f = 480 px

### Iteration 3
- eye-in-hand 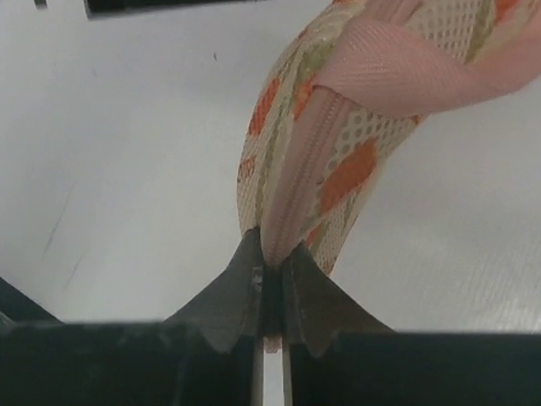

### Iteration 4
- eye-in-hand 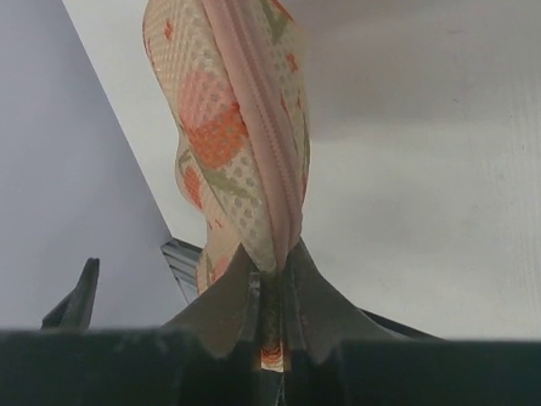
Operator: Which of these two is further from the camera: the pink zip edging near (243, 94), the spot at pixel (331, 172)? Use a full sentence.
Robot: Comparing how far the pink zip edging near (243, 94) and the spot at pixel (331, 172) are from the camera, the farther is the spot at pixel (331, 172).
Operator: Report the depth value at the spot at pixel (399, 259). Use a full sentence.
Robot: Judging by eye, the spot at pixel (399, 259) is 420mm from the camera.
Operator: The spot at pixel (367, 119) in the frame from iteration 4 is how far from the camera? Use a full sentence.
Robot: The depth of the spot at pixel (367, 119) in the frame from iteration 4 is 362mm.
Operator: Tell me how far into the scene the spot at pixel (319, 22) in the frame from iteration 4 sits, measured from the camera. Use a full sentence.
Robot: The spot at pixel (319, 22) in the frame from iteration 4 sits 348mm from the camera.
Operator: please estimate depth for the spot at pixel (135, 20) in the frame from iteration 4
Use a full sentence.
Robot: Seen from the camera, the spot at pixel (135, 20) in the frame from iteration 4 lies at a depth of 552mm.
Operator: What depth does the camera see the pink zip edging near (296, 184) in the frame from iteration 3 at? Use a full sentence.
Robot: The distance from the camera to the pink zip edging near (296, 184) in the frame from iteration 3 comes out to 118mm.
